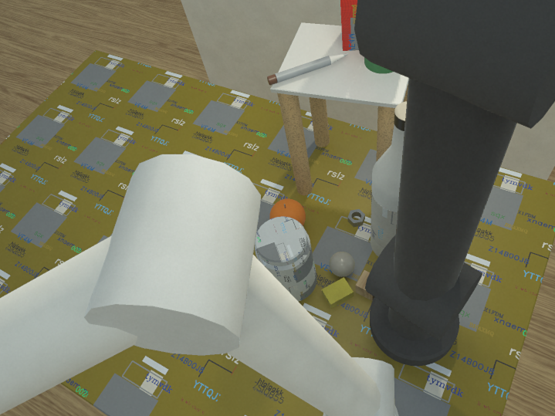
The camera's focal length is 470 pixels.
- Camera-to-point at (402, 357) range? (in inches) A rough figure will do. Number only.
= 25
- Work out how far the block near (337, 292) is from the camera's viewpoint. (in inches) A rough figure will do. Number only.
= 28
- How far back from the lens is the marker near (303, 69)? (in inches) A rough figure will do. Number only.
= 25
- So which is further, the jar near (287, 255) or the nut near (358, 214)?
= nut
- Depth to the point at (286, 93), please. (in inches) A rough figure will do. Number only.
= 25
